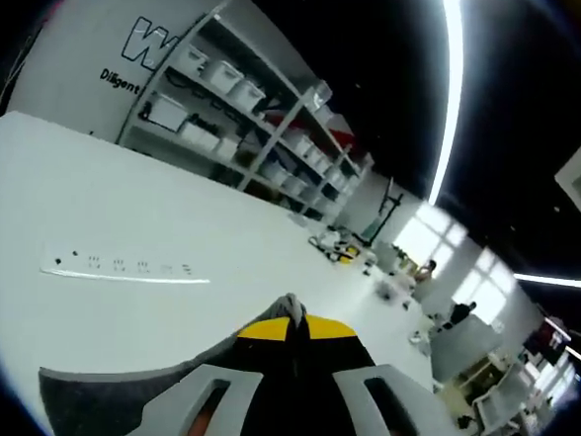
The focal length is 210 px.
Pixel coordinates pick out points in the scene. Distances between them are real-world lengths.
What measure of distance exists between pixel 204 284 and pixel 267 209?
2.694 ft

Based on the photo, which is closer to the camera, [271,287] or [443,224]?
[271,287]

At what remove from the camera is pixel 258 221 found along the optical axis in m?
0.82

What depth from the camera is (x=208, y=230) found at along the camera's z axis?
50.3 cm

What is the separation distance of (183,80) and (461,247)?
6.68m

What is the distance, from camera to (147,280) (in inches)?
9.55

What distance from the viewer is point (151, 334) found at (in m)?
0.17

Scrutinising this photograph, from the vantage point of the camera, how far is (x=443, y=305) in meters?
4.10

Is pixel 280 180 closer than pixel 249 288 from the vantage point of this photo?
No

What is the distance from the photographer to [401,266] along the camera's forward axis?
10.712 feet

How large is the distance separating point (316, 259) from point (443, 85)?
2.76m

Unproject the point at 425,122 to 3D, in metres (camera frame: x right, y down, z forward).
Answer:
(2.261, -1.638, 2.731)

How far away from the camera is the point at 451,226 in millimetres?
4464

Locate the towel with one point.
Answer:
[104,397]

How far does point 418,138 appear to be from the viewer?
3.33 metres

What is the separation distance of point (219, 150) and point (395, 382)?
2.55 metres

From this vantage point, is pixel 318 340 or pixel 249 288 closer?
pixel 318 340

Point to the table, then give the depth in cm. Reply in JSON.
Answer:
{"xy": [123, 205], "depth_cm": 33.3}

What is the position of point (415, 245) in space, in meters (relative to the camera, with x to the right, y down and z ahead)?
(3.314, 0.717, 4.827)
